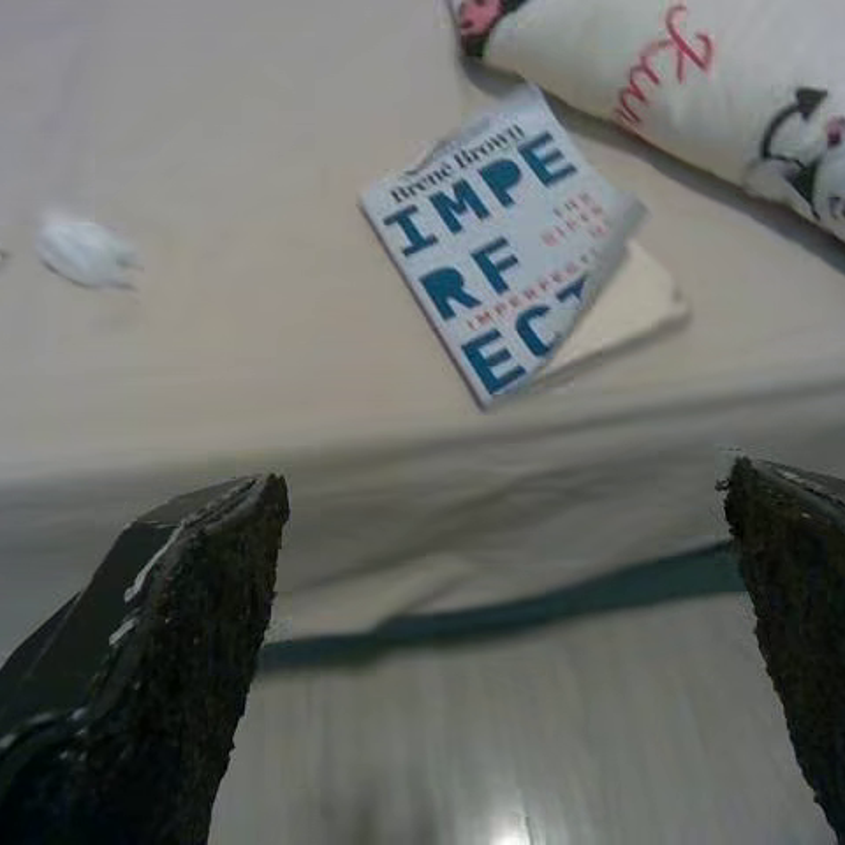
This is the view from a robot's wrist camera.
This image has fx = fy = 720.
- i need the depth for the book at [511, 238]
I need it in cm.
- roughly 50.0 cm
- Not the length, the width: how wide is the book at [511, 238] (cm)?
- roughly 16.0 cm
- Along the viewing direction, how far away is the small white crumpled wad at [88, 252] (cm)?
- roughly 54.1 cm
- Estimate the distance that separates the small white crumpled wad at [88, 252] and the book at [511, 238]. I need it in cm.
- roughly 31.7 cm
